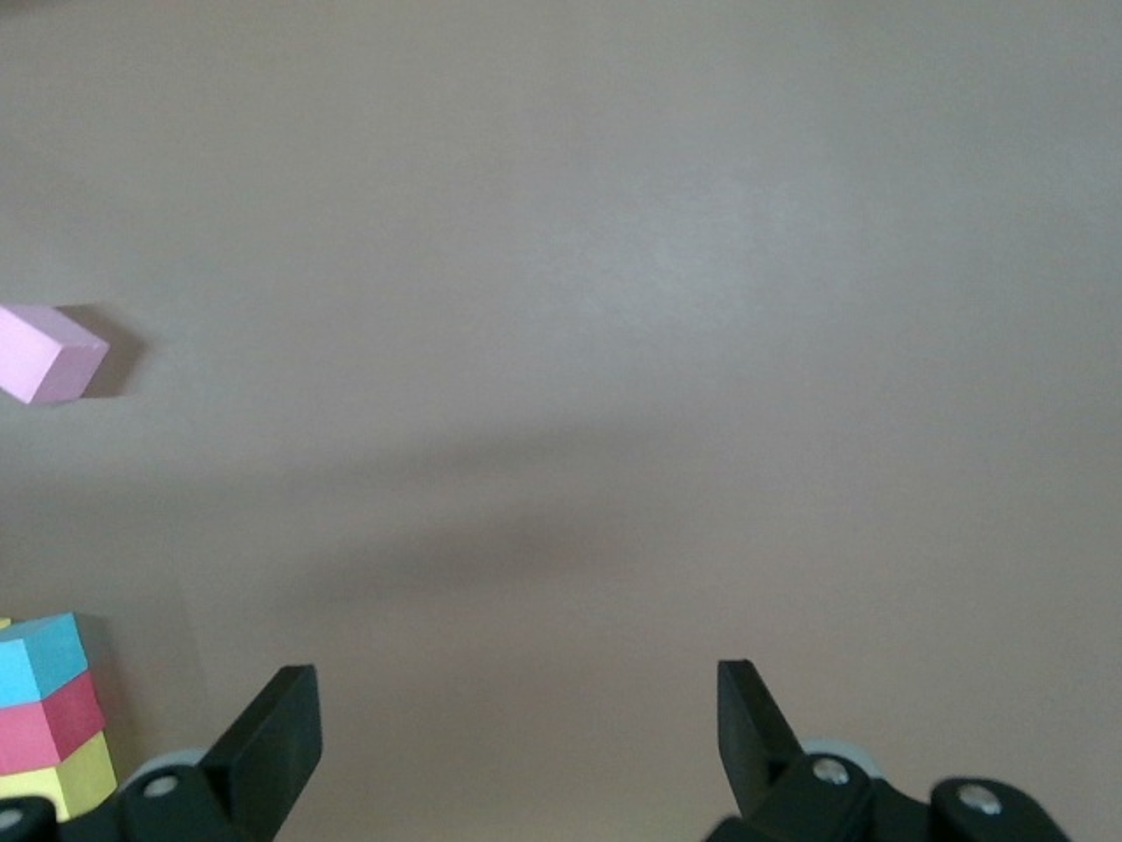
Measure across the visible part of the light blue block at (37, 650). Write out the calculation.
Real size ≈ 7.0 cm
Edge pixels: (32, 622), (46, 697)
Size in the image = √((46 - 32)² + (697 - 622)²) = 76 px
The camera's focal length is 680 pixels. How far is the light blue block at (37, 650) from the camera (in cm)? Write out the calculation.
Distance from the camera = focal length · real size / size in the image = 680 · 7.0 / 76 = 62.6 cm
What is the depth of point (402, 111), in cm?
58.0
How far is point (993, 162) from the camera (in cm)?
56.8
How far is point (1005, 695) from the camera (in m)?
0.625
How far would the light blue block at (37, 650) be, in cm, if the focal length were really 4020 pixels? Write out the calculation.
Distance from the camera = focal length · real size / size in the image = 4020 · 7.0 / 76 = 370.3 cm
